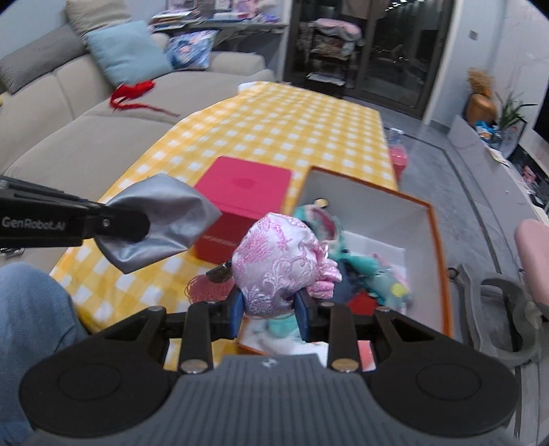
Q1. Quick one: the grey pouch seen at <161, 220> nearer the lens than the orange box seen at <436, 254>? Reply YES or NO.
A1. YES

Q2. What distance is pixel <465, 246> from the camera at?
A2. 102.0 cm

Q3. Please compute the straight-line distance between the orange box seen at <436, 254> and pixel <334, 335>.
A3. 29.5 cm

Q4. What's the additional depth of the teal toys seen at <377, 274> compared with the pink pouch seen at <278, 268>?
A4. 19.7 cm

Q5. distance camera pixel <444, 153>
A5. 177.8 cm

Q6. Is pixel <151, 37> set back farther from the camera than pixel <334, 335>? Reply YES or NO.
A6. YES

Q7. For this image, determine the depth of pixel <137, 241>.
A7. 15.2 cm

